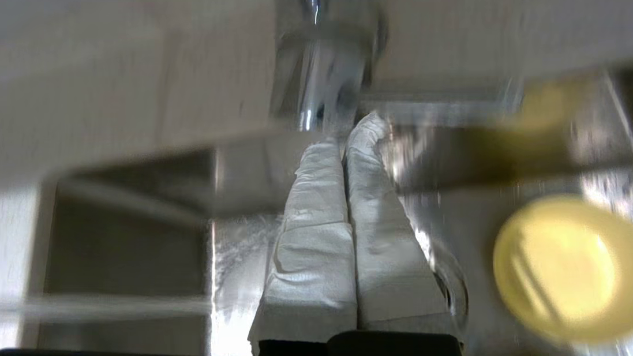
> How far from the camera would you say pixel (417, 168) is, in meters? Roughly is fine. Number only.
0.36
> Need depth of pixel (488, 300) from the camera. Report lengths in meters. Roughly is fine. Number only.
0.37
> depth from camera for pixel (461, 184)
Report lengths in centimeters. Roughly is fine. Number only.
39
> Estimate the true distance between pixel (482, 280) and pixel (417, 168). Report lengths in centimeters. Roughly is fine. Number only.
13
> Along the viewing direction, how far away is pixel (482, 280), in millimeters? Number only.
374
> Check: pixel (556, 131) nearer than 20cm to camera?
no
